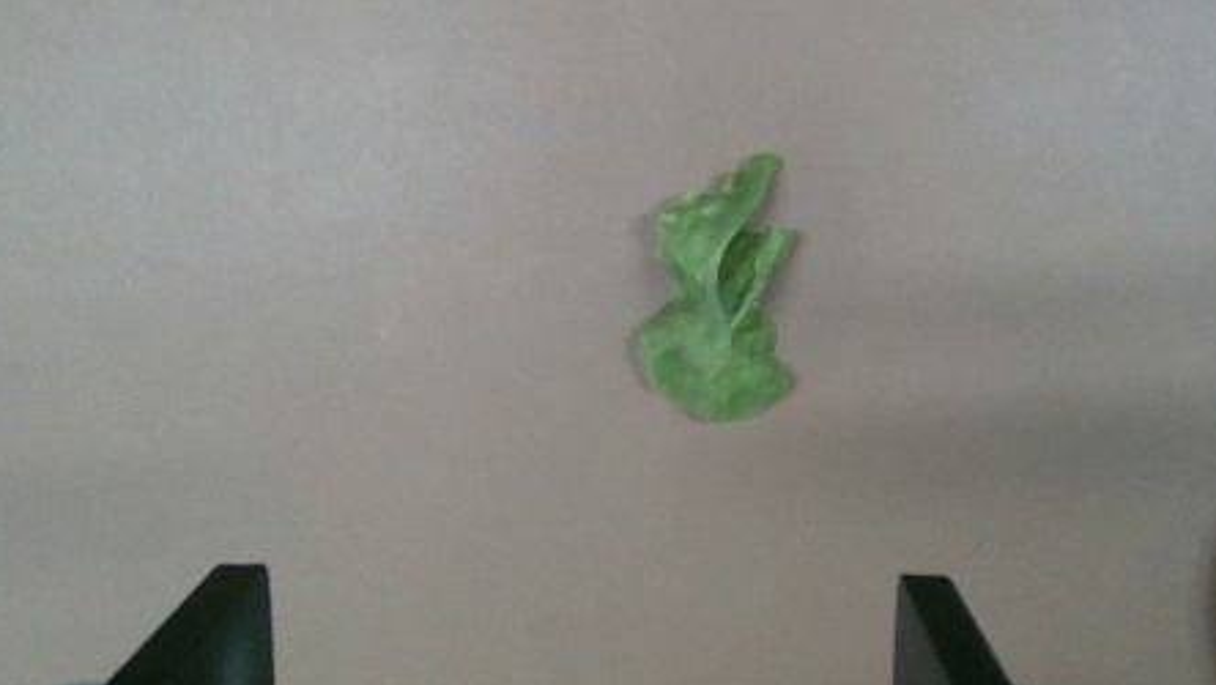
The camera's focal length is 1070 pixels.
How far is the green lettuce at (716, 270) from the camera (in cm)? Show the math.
Real size ~ 11.0 cm
Opposite edges: (711, 420), (720, 187)
Apparent size = sqrt((720 - 711)**2 + (420 - 187)**2) = 233 px
Distance = focal length * real size / apparent size = 1070 * 11.0 / 233 = 50.5 cm
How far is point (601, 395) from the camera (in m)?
0.523
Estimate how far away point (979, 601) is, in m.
0.525
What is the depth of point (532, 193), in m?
0.520
